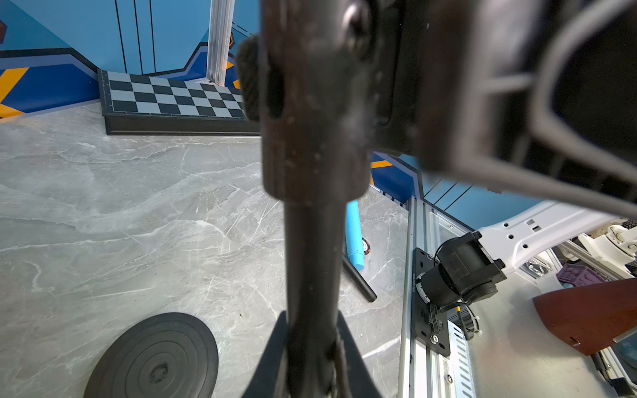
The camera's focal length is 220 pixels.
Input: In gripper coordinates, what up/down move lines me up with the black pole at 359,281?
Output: 8.3 in down.
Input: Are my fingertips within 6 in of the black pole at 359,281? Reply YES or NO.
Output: NO.
